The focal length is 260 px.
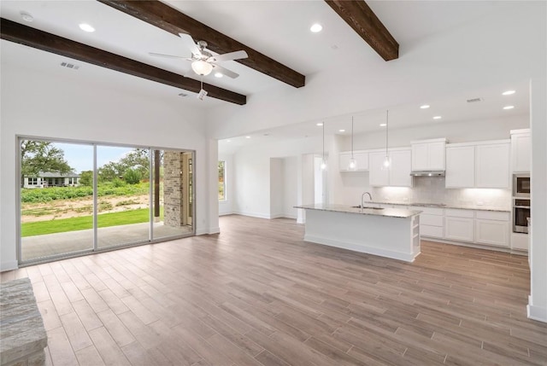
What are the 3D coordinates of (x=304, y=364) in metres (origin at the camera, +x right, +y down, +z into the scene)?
(0.26, 1.52, 2.15)

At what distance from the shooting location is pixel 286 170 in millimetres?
10469

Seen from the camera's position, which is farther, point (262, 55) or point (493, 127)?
point (493, 127)

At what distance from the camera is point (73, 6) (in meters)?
2.95

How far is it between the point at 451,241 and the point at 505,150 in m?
2.25

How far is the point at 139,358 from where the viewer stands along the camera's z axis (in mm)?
2227

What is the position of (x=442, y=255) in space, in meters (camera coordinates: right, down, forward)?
(3.37, 1.45, 5.14)

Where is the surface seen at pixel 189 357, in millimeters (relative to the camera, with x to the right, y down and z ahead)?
(-730, 1520, 2236)

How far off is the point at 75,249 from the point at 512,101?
8.88 metres

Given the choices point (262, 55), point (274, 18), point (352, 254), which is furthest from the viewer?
point (352, 254)

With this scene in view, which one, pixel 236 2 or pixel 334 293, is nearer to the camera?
pixel 236 2

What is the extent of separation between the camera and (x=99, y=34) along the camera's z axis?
11.6 feet

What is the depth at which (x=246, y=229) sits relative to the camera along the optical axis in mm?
7820

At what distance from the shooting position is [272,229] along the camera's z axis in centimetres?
794

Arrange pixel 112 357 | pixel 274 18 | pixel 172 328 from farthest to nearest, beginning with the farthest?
pixel 274 18, pixel 172 328, pixel 112 357

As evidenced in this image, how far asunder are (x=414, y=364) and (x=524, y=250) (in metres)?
4.87

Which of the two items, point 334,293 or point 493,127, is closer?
point 334,293

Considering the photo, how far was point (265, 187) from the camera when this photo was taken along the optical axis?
33.3 ft

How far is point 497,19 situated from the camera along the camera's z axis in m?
3.18

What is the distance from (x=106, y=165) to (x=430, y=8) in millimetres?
6298

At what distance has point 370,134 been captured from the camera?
7754 millimetres

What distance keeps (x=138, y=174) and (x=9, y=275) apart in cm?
279

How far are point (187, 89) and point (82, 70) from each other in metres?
1.78
